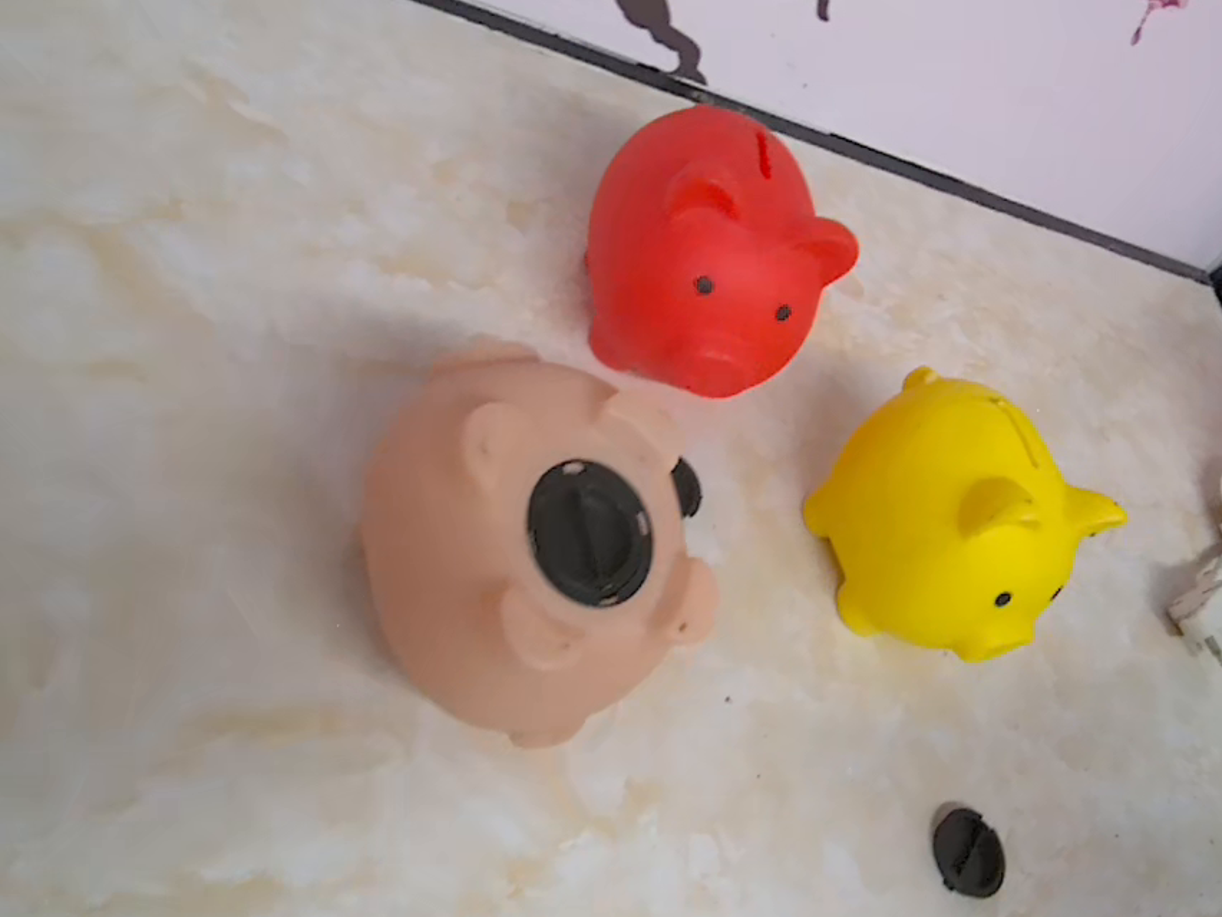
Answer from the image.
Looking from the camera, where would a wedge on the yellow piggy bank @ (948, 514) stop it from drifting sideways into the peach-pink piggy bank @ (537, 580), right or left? Left.
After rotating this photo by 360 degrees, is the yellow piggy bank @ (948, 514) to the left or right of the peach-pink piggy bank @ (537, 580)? Right.
